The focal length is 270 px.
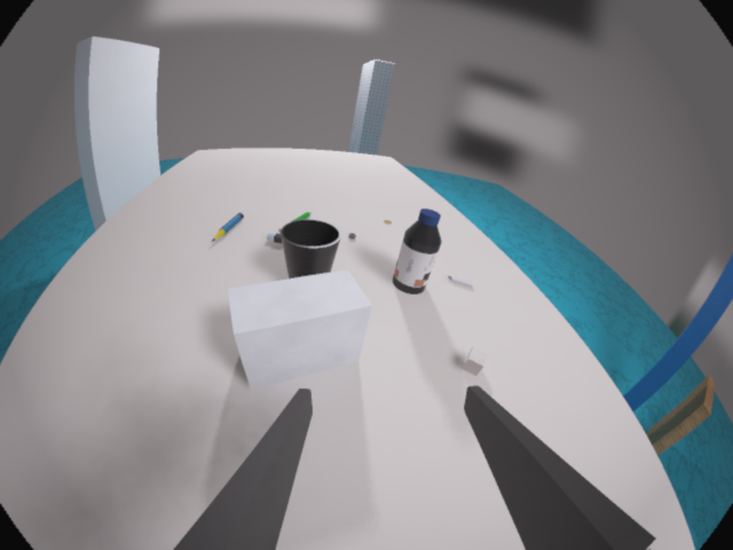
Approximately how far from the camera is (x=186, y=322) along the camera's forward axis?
0.28 metres

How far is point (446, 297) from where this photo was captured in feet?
1.37

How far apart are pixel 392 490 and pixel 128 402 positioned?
0.28 m

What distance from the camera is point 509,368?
0.31 meters

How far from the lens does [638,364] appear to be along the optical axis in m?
1.35

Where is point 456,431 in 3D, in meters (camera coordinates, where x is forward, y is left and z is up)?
(0.235, -0.093, -0.162)

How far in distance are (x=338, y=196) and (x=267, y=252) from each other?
12.90 inches

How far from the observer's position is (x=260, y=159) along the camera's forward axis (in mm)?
933

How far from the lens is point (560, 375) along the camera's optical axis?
0.31 meters

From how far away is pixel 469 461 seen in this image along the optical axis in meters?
0.21

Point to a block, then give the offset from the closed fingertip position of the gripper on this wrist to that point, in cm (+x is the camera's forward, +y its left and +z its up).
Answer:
(298, 325), offset (10.3, 6.8, 1.6)

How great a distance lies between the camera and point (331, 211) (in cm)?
61.0

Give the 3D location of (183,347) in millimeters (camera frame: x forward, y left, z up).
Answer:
(255, 213, -85)

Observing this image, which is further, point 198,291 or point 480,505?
point 198,291

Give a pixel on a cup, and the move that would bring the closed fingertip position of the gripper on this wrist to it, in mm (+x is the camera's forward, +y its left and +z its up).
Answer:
[309, 256], offset (207, 79, 81)

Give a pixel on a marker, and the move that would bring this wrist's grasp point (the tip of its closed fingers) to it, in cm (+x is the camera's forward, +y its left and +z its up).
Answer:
[228,226], offset (34.8, 27.5, 15.1)

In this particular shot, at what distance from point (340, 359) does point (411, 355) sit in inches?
3.55

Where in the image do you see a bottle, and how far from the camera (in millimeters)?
[418,253], 367 millimeters

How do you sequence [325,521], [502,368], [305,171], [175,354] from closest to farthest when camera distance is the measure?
[325,521] → [175,354] → [502,368] → [305,171]

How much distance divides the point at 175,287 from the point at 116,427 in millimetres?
224

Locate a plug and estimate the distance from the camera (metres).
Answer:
(460, 281), 0.450 metres

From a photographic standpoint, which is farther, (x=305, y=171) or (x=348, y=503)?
(x=305, y=171)
